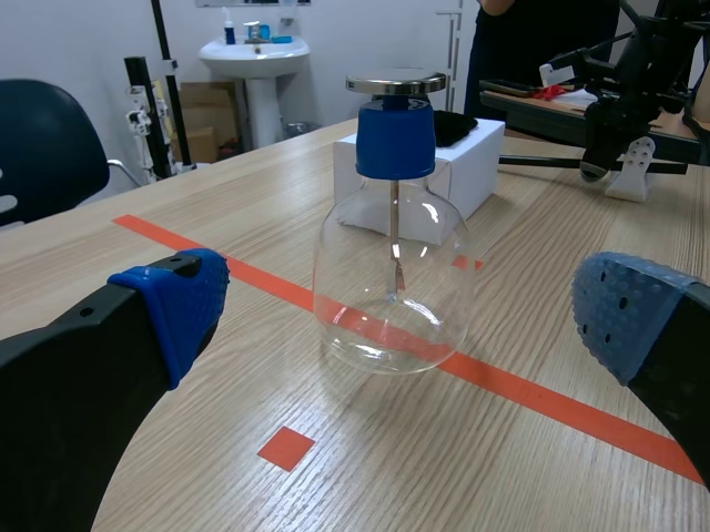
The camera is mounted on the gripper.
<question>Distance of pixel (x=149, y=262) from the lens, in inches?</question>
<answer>~14.3 inches</answer>
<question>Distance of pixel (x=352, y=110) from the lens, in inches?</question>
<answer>~101.0 inches</answer>
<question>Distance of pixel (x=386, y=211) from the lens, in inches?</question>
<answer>~8.5 inches</answer>
